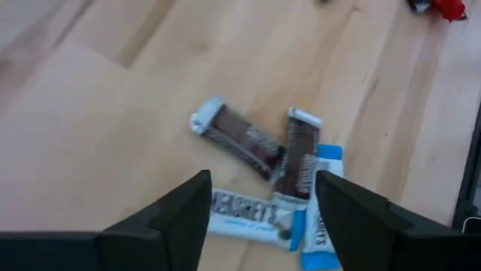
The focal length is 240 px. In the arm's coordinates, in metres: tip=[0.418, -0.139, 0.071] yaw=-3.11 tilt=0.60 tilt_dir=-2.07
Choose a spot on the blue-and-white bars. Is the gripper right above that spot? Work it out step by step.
Blue-and-white bars: pixel (249, 214)
Where the gripper would land: (224, 179)
Offset right in the picture: about 0.016 m
Offset up in the picture: about -0.025 m
Picture right, in the arm's axes = (cos(yaw), sin(yaw)) = (cos(-3.11), sin(-3.11)) = (-1.000, -0.032)
Picture up, in the arm's axes = (-sin(yaw), cos(yaw)) = (0.032, -1.000)
Move = offset right * picture right + offset up * picture up = 0.016 * (-1.000, -0.032) + (-0.025) * (0.032, -1.000) = (-0.017, 0.024) m
Goal = tip + move = (0.418, -0.139) + (-0.017, 0.024) = (0.401, -0.115) m
Length of the move = sqrt((-0.017)^2 + 0.024^2) = 0.029 m
Lined up (within 0.02 m)? 0.029 >= 0.02, so no
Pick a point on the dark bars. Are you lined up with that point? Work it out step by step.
Dark bars: pixel (260, 147)
Where the gripper would land: (224, 179)
Offset right in the picture: about 0.024 m
Offset up in the picture: about 0.021 m
Picture right, in the arm's axes = (cos(yaw), sin(yaw)) = (cos(-3.11), sin(-3.11)) = (-1.000, -0.032)
Picture up, in the arm's axes = (-sin(yaw), cos(yaw)) = (0.032, -1.000)
Move = offset right * picture right + offset up * picture up = 0.024 * (-1.000, -0.032) + 0.021 * (0.032, -1.000) = (-0.023, -0.022) m
Goal = tip + move = (0.418, -0.139) + (-0.023, -0.022) = (0.395, -0.161) m
Length of the move = sqrt((-0.023)^2 + (-0.022)^2) = 0.032 m
Lined up (within 0.02 m)? 0.032 >= 0.02, so no
